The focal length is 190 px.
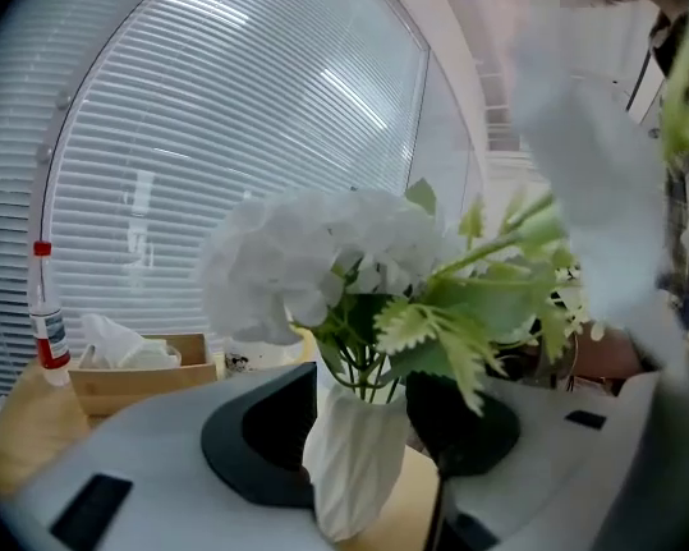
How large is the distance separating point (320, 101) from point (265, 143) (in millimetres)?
230

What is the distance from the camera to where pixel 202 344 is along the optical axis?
1.088 feet

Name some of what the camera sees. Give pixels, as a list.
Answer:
- white ribbed vase [356, 457]

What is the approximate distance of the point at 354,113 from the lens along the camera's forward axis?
542 millimetres

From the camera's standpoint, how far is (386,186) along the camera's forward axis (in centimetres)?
73.7

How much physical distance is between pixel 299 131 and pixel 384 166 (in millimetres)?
384

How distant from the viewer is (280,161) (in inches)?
17.40

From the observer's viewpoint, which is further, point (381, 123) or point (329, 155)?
point (381, 123)

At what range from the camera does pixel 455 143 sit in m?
0.93

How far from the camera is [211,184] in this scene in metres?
0.35

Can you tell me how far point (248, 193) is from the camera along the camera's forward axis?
1.360 feet

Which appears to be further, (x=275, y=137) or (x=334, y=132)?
(x=334, y=132)

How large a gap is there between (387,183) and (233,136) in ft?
1.93

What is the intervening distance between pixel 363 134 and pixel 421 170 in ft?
1.44

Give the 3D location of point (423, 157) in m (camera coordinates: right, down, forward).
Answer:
(0.408, -0.625, 0.866)

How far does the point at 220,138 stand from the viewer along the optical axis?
33.3cm

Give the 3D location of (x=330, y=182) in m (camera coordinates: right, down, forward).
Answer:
(-0.047, -0.287, 0.560)

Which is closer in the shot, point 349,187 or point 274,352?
point 274,352
